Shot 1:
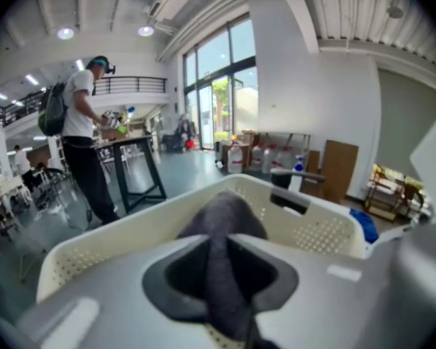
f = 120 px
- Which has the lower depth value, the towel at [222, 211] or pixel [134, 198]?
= towel at [222, 211]
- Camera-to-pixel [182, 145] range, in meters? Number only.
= 4.46
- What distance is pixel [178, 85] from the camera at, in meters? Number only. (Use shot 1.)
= 3.92
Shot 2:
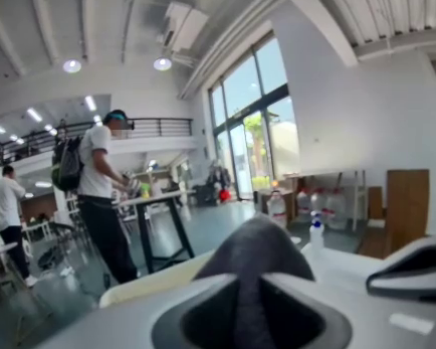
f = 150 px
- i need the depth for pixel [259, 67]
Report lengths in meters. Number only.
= 3.46
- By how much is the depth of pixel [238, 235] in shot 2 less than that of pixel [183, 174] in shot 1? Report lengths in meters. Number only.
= 2.08
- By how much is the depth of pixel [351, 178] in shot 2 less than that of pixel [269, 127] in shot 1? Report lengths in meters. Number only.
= 0.65
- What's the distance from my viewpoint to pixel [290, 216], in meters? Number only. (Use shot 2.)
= 2.13
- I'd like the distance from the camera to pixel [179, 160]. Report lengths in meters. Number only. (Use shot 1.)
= 3.19
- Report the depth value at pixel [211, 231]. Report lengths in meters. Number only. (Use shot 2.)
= 2.44
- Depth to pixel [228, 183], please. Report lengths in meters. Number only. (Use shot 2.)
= 4.53
